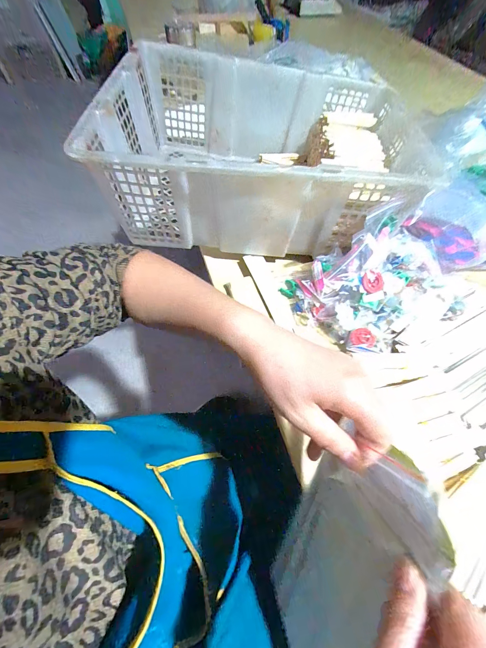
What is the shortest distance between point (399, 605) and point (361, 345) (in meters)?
0.263

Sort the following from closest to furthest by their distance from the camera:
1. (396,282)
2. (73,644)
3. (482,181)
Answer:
(73,644), (396,282), (482,181)

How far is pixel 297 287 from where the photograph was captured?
44.1 centimetres

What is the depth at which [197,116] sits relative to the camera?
553mm

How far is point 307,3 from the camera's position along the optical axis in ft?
4.433

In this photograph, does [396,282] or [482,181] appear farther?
[482,181]

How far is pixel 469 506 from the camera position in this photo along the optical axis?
296 mm

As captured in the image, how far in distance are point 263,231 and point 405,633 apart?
1.445 feet

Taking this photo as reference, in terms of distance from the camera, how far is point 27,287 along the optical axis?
0.223 metres

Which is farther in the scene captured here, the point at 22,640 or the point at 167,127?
the point at 167,127

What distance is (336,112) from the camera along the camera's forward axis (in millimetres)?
568

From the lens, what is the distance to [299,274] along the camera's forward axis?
0.466 metres

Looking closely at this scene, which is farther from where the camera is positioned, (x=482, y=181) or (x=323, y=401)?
(x=482, y=181)

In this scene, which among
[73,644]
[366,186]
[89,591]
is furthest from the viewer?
[366,186]

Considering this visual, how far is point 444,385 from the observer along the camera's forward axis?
1.159 ft

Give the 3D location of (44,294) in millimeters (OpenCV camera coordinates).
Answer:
(-168, -25, 231)

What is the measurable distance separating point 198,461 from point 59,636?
10.24 inches

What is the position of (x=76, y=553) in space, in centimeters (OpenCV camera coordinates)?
(-12.8, 17.7, 20.9)

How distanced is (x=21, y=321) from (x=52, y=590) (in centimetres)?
19.1

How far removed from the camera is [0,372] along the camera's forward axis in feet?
0.641

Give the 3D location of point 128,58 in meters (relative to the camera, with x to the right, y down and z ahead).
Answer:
(-0.164, -0.383, 0.391)

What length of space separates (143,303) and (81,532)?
19.6 cm

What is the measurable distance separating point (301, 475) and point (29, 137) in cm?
50.0
